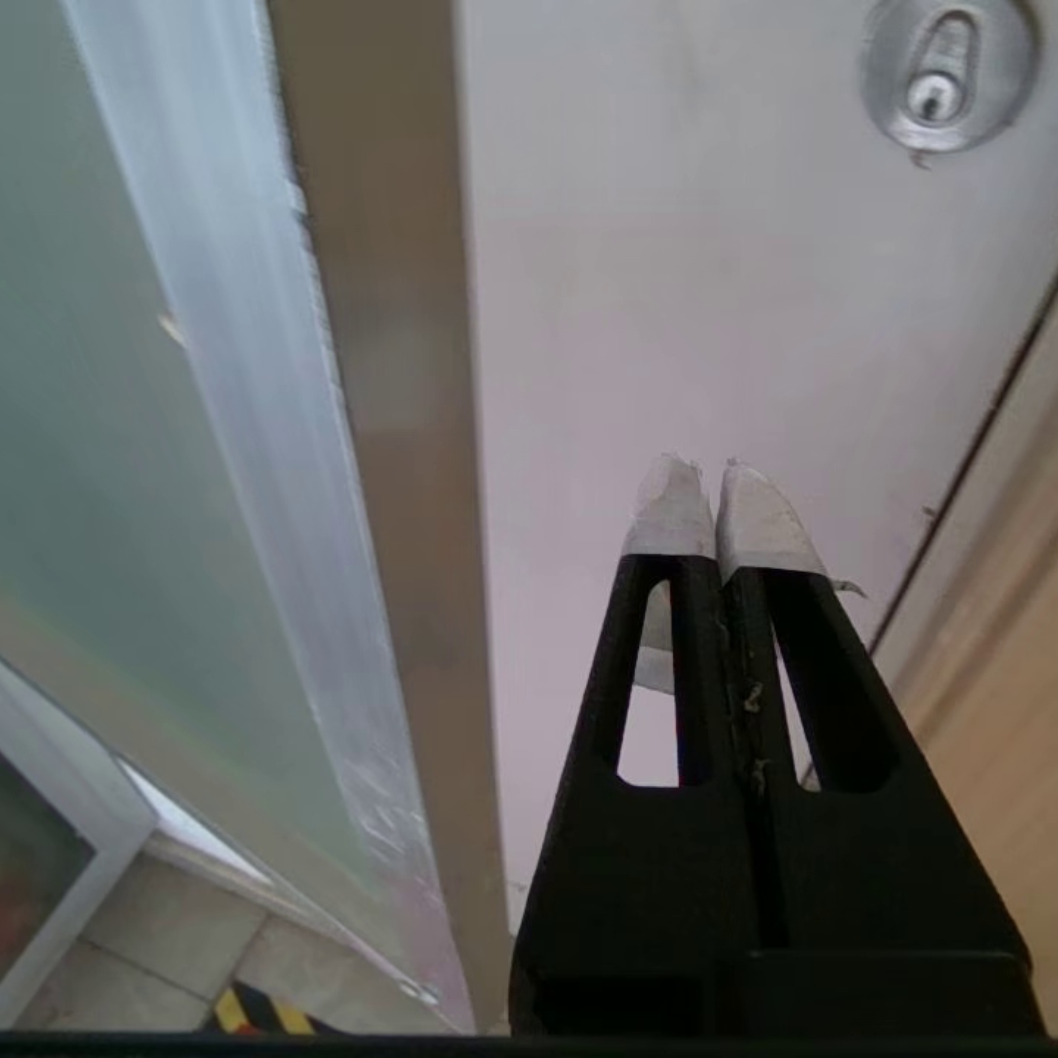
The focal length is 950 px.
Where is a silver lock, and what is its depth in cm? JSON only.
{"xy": [949, 53], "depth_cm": 27.5}
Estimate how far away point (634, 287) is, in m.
0.382
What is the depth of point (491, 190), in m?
0.375
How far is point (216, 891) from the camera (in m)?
1.260
